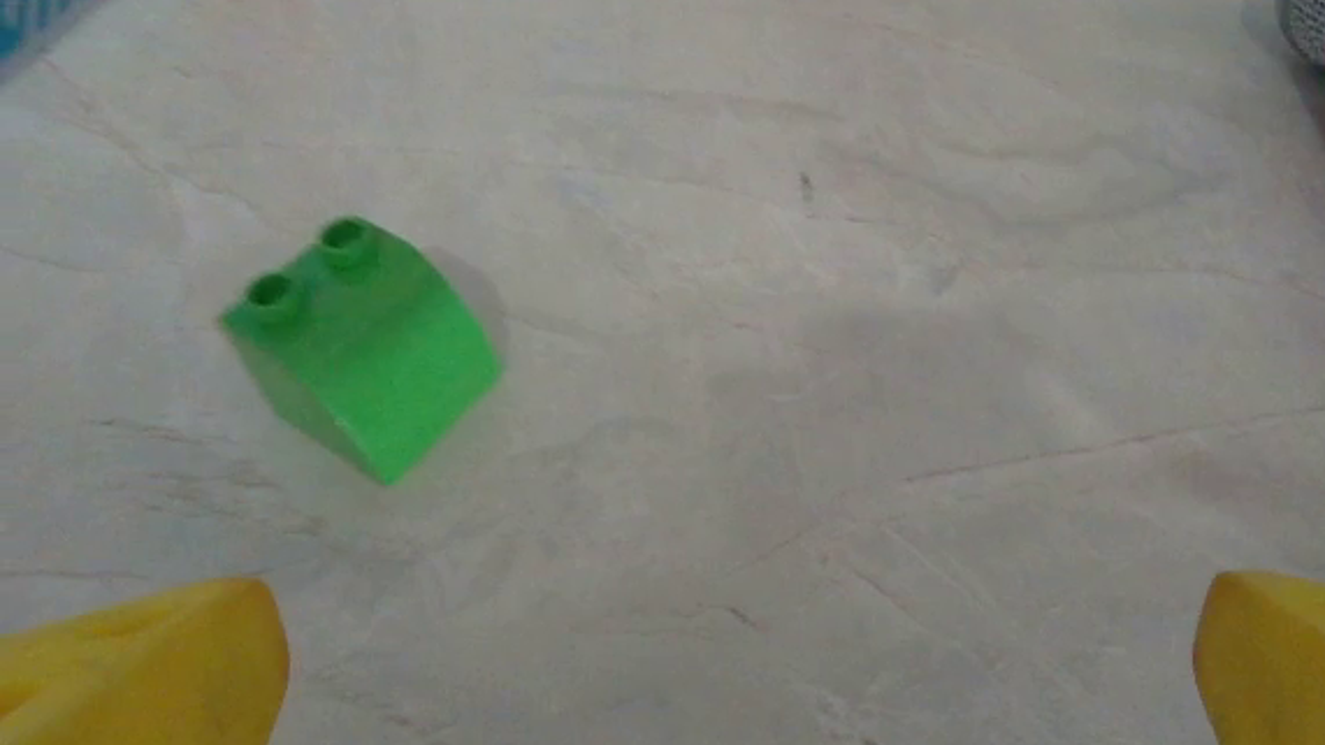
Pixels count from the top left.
How much is the width of the green block at pixel column 358, row 340?

~4.1cm

Tell me how far into the scene the green block at pixel column 358, row 340 sits, measured from the camera.

~16.1cm

